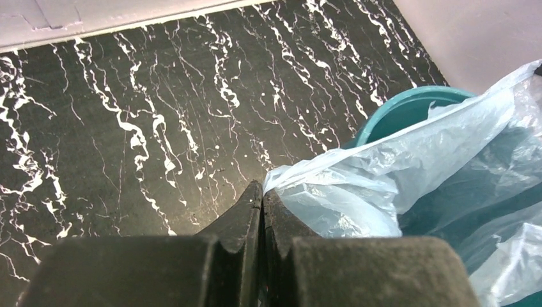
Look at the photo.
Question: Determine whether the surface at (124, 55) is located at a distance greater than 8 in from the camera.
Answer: Yes.

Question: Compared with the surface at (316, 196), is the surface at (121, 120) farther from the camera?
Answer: Yes.

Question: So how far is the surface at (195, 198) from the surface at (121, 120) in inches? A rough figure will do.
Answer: About 7 in.

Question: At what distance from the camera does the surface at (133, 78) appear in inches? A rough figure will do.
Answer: About 18 in.

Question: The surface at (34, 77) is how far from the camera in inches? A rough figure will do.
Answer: About 16 in.

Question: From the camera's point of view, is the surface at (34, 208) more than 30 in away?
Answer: No.

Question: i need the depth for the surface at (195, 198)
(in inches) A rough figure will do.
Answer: About 16 in.

